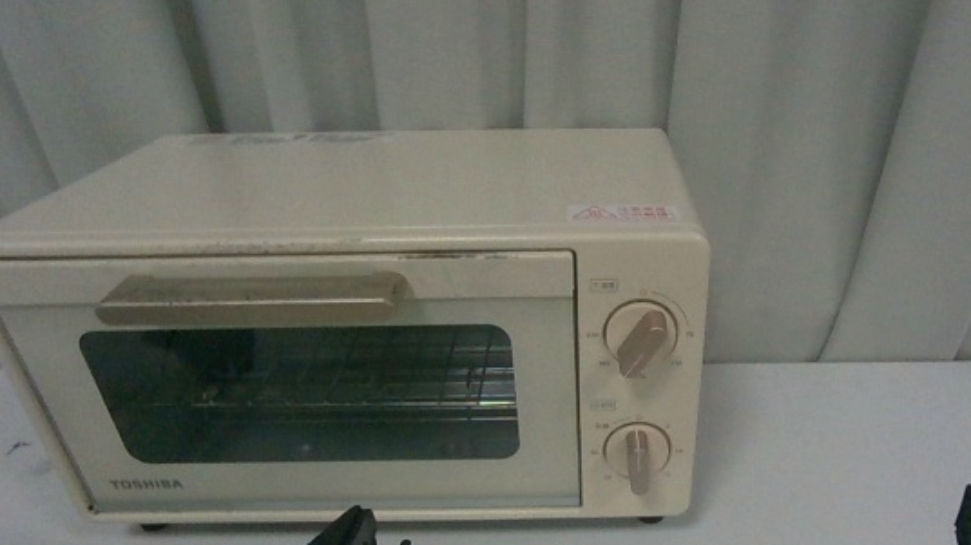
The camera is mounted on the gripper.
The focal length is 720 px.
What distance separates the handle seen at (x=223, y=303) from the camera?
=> 12.6 inches
